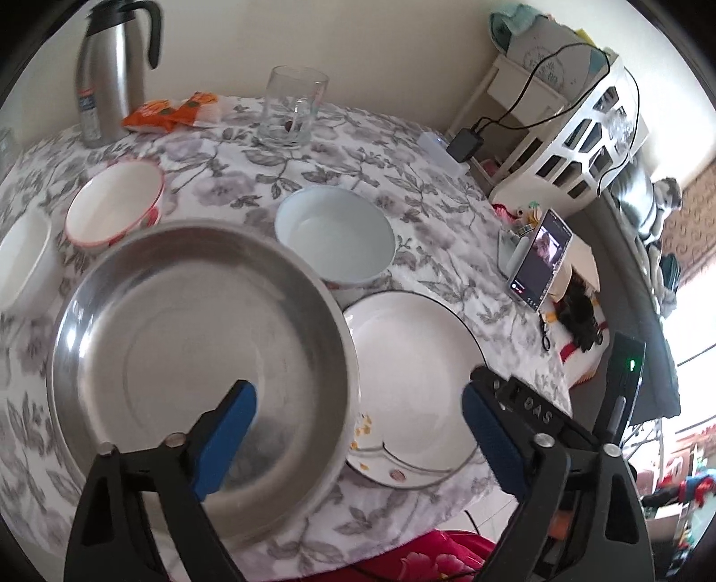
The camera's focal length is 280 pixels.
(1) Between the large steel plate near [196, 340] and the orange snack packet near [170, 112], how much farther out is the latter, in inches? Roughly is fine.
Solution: 3
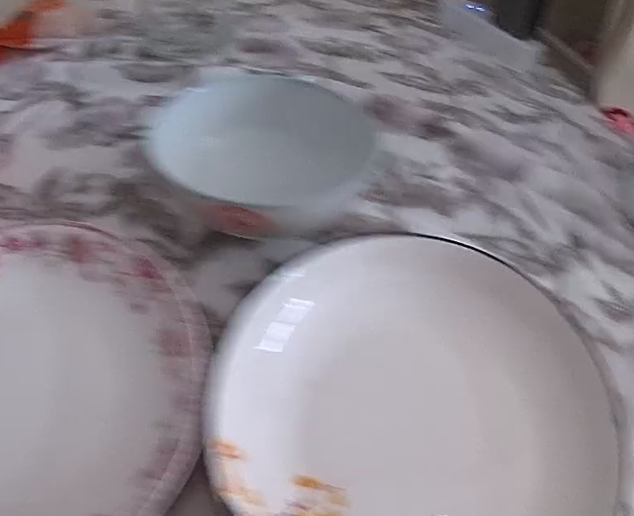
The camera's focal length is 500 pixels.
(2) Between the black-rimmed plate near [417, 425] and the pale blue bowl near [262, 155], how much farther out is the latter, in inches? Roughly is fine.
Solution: 3
